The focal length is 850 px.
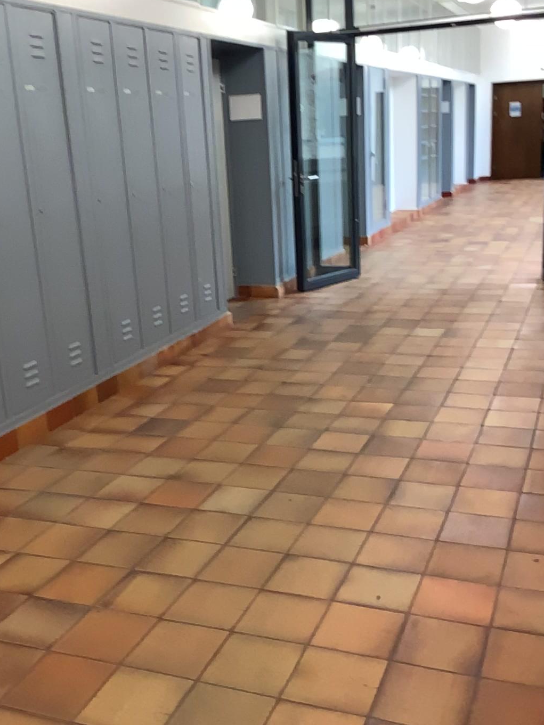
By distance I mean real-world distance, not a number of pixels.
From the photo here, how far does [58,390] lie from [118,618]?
7.18 ft

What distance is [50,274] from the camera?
179 inches

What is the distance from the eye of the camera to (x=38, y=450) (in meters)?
4.19

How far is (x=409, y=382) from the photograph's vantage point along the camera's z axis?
4913 mm

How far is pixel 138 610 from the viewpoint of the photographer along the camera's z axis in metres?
2.77

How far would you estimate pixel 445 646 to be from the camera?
250 centimetres

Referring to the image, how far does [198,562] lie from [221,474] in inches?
31.0

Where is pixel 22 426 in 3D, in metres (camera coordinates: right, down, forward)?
(-1.31, 0.34, 4.42)

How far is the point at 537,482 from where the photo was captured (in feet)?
11.7

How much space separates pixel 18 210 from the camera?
13.9 ft

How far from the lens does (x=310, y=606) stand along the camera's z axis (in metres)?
2.74

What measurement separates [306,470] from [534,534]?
1.06 metres

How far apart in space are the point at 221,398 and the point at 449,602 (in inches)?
92.7

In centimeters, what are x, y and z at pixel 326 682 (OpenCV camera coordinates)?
(15, 89, 237)

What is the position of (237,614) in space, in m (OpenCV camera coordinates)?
(-0.11, 0.80, 2.71)

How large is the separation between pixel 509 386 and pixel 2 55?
3151 mm

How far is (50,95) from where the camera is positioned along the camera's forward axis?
4.43 metres

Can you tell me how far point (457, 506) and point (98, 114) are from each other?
3.01m
